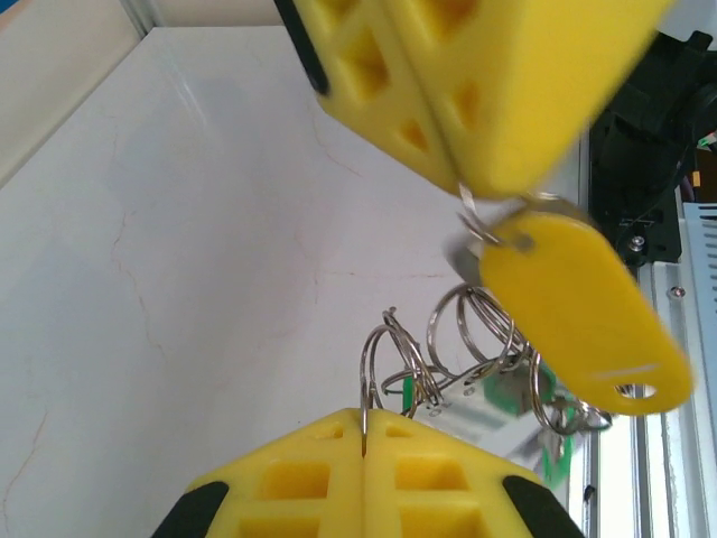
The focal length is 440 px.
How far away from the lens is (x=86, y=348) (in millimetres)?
414

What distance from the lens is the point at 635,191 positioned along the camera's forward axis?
15.33 inches

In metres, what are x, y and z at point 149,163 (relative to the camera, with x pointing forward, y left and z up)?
(0.559, 0.267, 0.134)

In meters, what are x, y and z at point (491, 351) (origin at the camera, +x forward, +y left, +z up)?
(0.349, -0.105, -0.066)

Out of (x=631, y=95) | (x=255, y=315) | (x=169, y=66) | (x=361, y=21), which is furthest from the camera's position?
(x=169, y=66)

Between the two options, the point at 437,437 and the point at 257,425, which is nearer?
the point at 437,437

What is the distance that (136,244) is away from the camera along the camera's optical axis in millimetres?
482

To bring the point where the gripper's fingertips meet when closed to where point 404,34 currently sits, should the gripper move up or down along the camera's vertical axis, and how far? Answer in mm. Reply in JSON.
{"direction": "up", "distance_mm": 69}

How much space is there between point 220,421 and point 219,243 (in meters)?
0.189

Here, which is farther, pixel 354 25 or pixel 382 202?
pixel 382 202

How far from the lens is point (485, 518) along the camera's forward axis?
0.057 m

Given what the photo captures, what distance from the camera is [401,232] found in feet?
1.416

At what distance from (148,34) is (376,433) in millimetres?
902

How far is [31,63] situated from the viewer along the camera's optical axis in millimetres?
634

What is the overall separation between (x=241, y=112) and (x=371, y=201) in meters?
0.254

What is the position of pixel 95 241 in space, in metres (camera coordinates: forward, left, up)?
(0.494, 0.298, 0.030)

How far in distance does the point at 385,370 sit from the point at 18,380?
34.3 cm

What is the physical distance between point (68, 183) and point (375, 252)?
42.5cm

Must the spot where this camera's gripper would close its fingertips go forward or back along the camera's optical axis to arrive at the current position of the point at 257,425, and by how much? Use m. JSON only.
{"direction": "forward", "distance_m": 0.254}

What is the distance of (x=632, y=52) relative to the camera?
2.41 inches

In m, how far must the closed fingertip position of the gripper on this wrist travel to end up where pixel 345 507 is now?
0.036

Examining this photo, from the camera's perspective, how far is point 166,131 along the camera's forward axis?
0.593 m

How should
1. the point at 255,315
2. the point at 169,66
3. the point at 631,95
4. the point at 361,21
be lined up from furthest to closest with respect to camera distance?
the point at 169,66
the point at 255,315
the point at 631,95
the point at 361,21

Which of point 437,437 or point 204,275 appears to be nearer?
point 437,437

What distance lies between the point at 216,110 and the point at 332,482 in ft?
2.040

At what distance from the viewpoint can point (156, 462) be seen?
343 mm

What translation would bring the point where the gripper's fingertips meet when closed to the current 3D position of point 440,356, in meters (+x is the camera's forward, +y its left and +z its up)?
(0.261, -0.064, -0.036)
